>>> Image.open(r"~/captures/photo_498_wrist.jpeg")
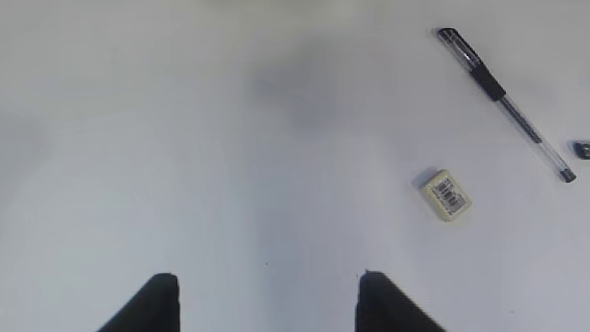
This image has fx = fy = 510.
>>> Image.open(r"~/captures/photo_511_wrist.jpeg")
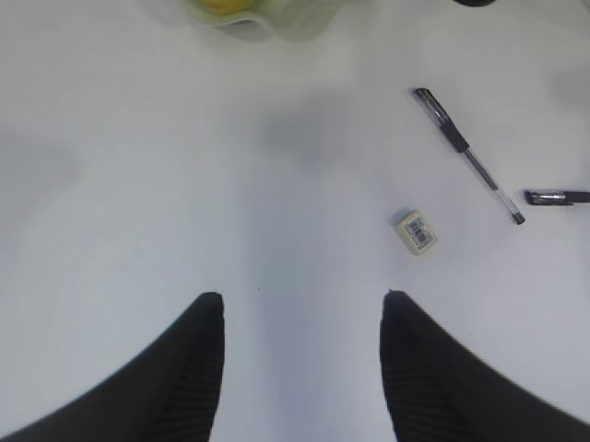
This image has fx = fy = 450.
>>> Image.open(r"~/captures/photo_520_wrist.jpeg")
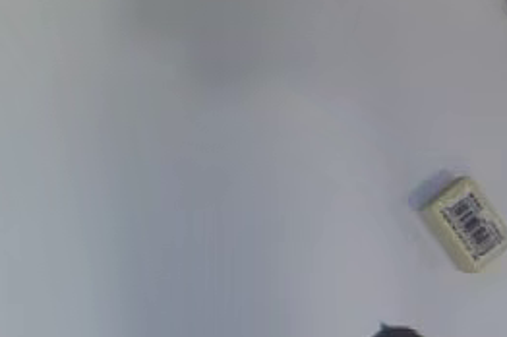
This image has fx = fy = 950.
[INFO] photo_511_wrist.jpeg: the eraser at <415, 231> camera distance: 15 inches
